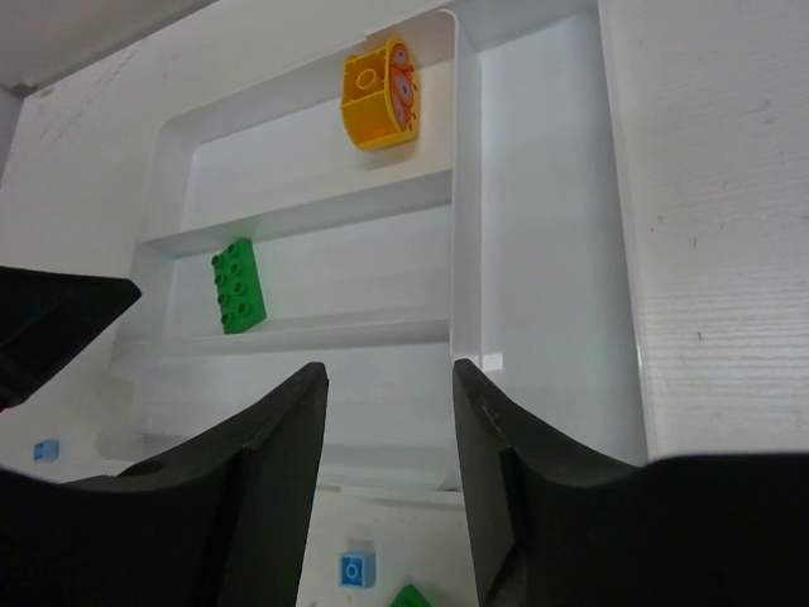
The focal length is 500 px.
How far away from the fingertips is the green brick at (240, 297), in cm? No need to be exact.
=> 22 cm
